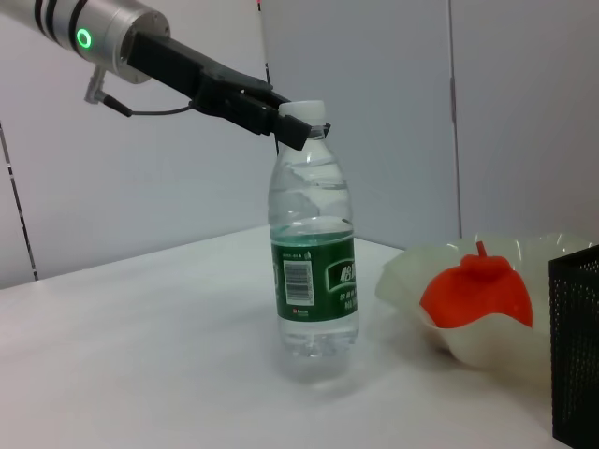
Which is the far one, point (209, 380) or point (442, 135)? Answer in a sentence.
I think point (442, 135).
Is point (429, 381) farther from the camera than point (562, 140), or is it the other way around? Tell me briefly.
Point (562, 140), I'd say.
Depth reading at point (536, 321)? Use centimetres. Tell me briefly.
Roughly 47.9cm from the viewpoint.
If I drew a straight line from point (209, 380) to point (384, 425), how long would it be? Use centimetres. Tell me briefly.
approx 15.5cm
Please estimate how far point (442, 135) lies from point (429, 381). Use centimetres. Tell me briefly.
~31.1cm
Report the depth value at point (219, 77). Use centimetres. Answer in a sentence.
It's roughly 40.4cm from the lens.
